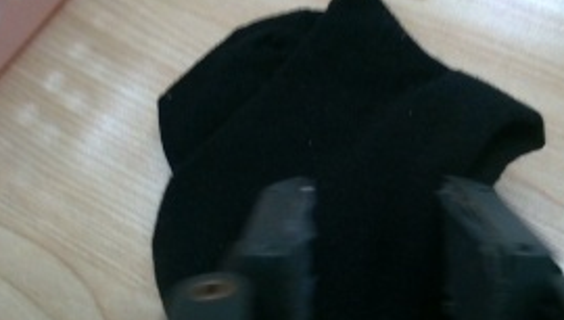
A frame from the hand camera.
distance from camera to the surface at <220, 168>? 0.147 m
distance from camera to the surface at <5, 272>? 0.153 m
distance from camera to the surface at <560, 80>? 0.161 m
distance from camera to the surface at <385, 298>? 0.108 m
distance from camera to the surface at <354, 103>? 0.154 m
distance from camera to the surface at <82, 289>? 0.149 m
